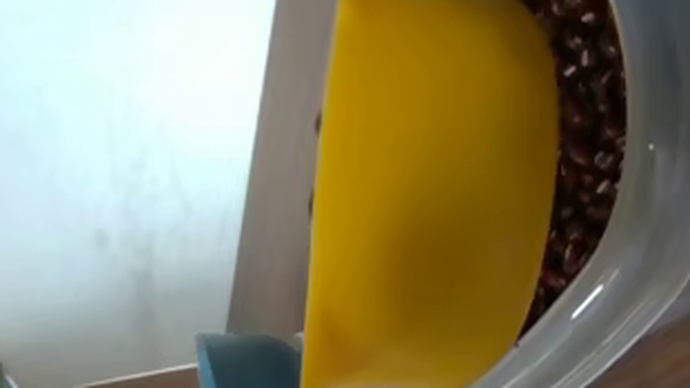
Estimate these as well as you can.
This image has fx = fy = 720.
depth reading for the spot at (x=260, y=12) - 0.611 m
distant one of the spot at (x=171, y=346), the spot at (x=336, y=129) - the spot at (x=171, y=346)
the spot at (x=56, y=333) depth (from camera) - 1.053 m
